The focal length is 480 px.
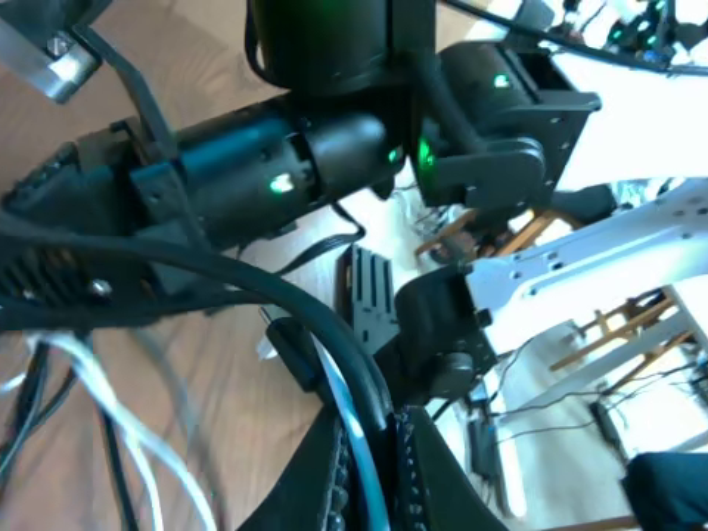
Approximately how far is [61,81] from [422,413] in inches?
6.52

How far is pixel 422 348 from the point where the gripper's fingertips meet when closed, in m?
0.27

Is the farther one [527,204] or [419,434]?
[527,204]

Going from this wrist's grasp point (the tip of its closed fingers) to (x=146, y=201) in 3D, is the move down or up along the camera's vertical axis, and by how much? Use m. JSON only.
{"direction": "up", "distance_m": 0.056}

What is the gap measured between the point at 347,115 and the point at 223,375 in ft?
0.89

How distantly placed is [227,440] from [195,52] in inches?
23.00

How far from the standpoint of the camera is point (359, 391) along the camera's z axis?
90mm

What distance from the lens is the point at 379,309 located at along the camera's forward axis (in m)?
0.54

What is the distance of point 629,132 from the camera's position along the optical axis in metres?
0.24

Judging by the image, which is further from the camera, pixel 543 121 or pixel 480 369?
pixel 480 369

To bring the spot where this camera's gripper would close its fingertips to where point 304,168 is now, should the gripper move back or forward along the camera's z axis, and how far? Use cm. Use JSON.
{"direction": "forward", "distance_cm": 11.6}

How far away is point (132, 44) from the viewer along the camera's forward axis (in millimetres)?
639

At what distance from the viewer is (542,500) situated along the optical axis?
5.736ft

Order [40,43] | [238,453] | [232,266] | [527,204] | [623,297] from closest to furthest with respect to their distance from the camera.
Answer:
[232,266], [40,43], [527,204], [623,297], [238,453]

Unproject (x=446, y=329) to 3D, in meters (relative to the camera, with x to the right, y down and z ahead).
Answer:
(0.069, 0.048, 0.354)

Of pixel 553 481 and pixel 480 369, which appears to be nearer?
pixel 480 369

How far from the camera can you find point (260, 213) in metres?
0.21

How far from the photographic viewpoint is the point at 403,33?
0.624 ft

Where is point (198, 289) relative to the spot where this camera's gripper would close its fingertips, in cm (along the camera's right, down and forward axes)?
(-6.4, -2.4, 9.3)

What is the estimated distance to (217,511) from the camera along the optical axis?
0.34 m

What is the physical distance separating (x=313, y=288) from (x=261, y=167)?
13.33 inches

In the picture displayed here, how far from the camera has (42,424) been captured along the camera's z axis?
1.030 feet

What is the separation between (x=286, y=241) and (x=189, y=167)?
368 mm

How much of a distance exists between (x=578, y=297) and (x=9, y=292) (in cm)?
33.3

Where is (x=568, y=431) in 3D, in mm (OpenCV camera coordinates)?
(982, 759, 2125)

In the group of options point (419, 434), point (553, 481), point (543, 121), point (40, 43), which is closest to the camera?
point (419, 434)

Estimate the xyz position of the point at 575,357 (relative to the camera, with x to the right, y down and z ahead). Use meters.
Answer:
(1.071, 0.444, 2.243)
